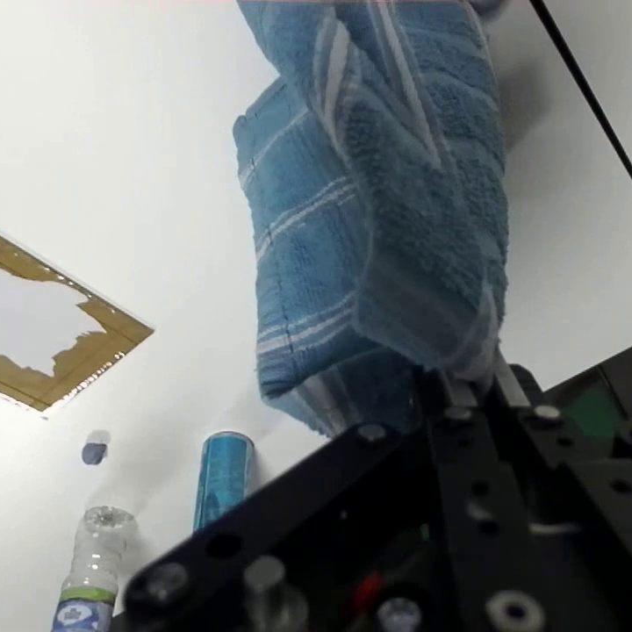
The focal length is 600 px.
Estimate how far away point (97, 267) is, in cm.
59.3
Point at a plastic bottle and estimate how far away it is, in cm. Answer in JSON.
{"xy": [107, 527], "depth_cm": 86.8}
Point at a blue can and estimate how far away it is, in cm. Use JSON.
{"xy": [228, 446], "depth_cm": 76.9}
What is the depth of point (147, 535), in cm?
94.6
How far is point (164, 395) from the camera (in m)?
0.73
